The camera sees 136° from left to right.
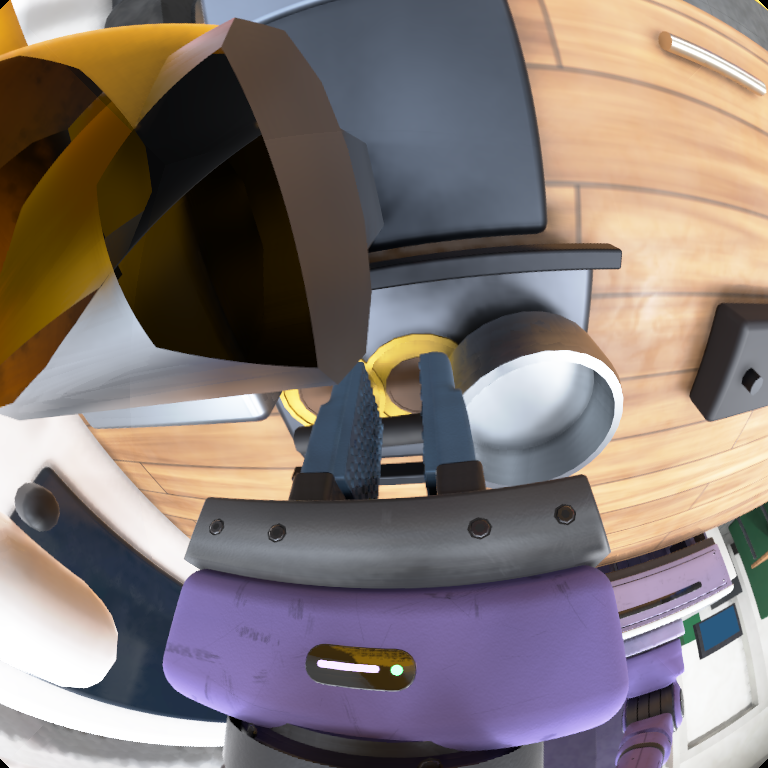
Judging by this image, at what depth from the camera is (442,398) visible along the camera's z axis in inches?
3.77

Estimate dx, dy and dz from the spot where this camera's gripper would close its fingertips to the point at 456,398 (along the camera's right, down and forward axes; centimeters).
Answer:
(1.5, 0.0, -3.6)

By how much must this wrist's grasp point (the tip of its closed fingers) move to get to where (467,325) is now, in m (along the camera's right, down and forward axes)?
(0.044, -0.040, 0.058)

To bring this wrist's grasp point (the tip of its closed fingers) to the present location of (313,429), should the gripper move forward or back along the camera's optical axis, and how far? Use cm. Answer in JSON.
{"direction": "back", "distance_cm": 3.4}

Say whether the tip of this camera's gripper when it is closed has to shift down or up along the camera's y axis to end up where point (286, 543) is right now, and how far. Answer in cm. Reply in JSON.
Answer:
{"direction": "down", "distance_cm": 3.0}

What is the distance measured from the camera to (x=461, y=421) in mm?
87

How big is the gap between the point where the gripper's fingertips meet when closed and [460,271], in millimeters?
71

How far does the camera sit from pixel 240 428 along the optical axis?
0.312m

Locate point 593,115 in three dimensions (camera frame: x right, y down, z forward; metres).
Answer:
(0.130, -0.166, 0.120)

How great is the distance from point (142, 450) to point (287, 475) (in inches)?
9.58

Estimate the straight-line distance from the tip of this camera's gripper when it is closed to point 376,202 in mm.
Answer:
97

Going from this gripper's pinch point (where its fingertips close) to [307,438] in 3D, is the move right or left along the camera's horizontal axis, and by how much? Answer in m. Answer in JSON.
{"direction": "left", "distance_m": 0.054}

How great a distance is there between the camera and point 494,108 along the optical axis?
4.58 inches

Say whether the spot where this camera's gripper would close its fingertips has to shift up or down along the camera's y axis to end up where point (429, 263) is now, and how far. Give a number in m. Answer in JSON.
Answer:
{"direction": "up", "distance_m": 0.064}

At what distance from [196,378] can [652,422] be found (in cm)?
37.9

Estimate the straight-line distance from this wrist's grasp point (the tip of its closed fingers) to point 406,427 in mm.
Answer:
55

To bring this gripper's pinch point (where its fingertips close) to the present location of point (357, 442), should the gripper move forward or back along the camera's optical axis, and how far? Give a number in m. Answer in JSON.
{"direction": "back", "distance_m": 0.035}

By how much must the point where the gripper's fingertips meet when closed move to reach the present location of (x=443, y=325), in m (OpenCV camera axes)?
(0.030, -0.039, 0.060)

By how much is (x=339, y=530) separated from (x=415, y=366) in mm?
153

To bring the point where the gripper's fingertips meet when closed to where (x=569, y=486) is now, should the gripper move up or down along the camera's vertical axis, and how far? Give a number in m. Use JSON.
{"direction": "down", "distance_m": 0.017}
